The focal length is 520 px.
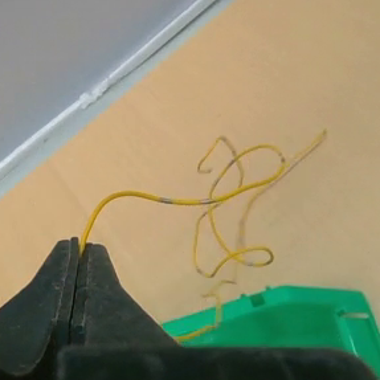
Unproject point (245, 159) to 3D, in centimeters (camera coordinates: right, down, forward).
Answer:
(4.2, -2.4, 41.8)

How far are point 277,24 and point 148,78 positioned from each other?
120 millimetres

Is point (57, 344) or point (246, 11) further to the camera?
point (246, 11)

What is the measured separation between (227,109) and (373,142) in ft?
0.379

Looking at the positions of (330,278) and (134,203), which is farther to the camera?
(134,203)

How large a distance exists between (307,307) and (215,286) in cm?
9.2

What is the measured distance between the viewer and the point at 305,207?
0.388 metres

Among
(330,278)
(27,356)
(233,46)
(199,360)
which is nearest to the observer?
(199,360)

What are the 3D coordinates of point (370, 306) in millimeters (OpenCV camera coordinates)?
(103, 68, 321)

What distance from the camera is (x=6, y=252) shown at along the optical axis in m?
0.444

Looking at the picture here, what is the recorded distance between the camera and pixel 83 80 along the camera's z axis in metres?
0.491

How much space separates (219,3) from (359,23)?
0.430ft

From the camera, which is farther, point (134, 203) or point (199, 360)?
point (134, 203)

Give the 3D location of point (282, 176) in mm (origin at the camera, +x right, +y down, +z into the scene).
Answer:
(67, -10, 403)

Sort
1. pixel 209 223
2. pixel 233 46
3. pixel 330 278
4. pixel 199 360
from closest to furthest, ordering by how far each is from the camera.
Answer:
pixel 199 360 → pixel 330 278 → pixel 209 223 → pixel 233 46

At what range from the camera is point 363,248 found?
14.38 inches

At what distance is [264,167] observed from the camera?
16.16 inches

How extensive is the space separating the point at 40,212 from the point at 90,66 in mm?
147

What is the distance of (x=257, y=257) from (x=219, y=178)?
0.072 meters

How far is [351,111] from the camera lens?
41.0 cm

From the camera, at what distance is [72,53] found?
46.1 centimetres

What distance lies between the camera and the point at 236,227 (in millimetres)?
395

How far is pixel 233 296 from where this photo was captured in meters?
0.374
